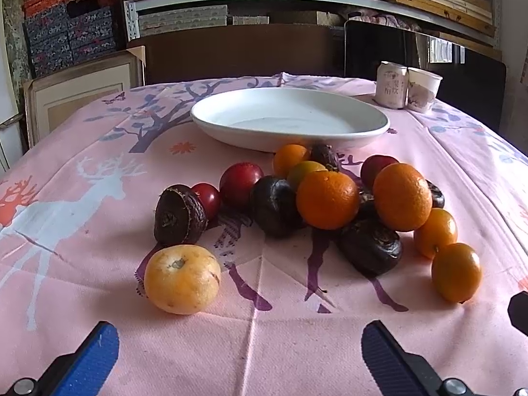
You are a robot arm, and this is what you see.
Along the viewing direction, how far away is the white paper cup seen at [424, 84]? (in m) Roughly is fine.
0.43 m
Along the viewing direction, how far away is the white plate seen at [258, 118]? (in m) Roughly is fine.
0.39 m
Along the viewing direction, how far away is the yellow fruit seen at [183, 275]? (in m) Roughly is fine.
0.15 m
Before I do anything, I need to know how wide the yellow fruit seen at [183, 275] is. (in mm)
42 mm
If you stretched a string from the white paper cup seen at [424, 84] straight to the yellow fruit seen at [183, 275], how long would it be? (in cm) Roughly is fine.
57 cm
